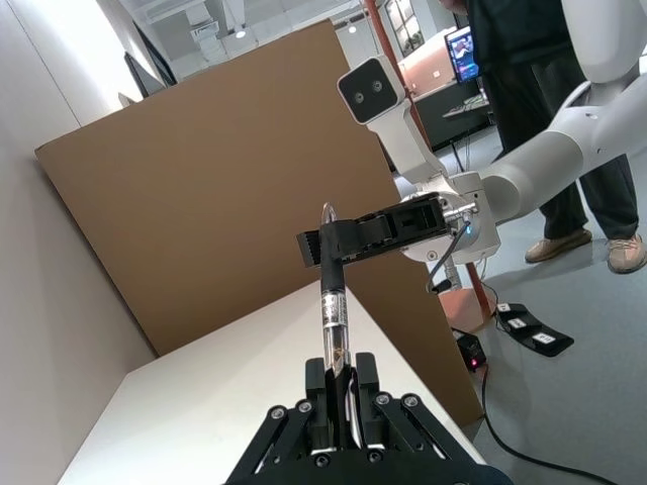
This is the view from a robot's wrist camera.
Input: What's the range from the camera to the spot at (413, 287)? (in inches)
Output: Roughly 40.2 in.
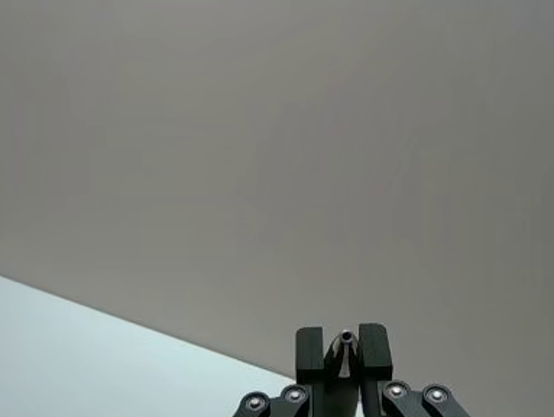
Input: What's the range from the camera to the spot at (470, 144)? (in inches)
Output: Roughly 16.9 in.
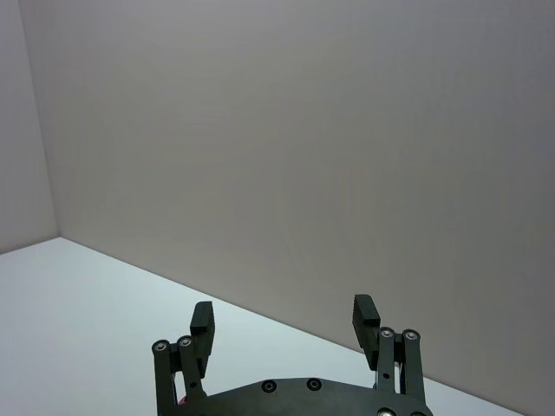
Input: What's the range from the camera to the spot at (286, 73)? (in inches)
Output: Roughly 16.5 in.
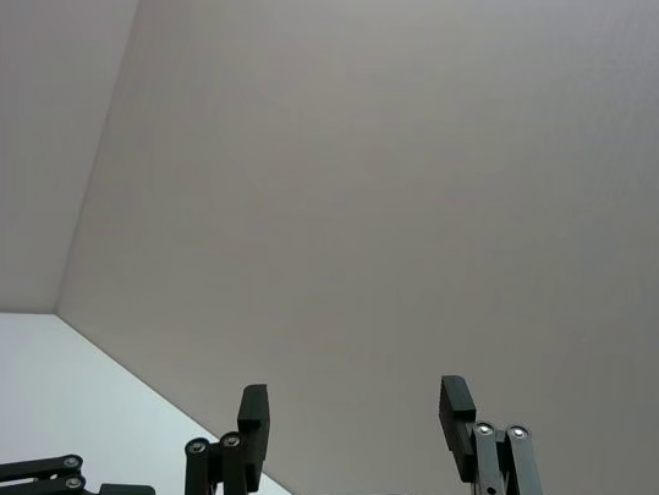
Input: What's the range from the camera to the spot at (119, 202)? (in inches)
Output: Roughly 28.1 in.
